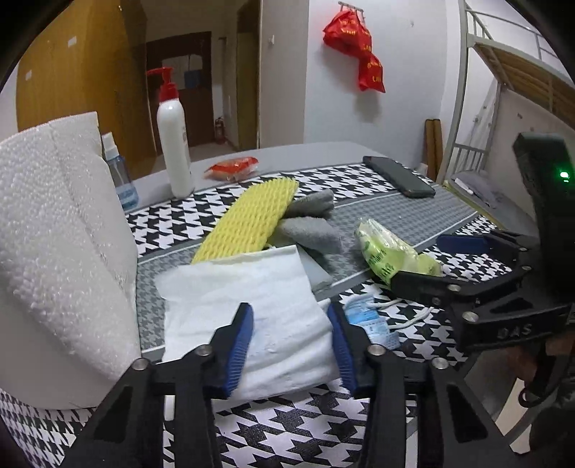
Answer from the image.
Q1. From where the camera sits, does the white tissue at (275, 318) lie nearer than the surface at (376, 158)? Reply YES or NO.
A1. YES

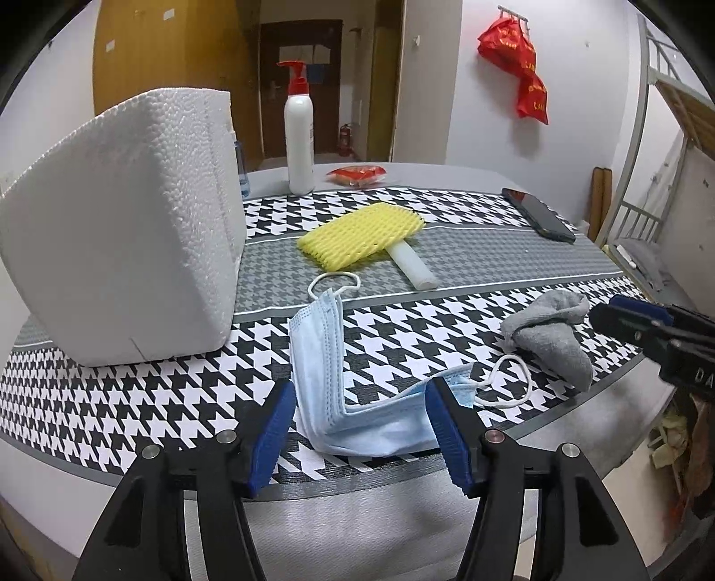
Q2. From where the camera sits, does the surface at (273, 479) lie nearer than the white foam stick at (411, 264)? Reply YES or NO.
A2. YES

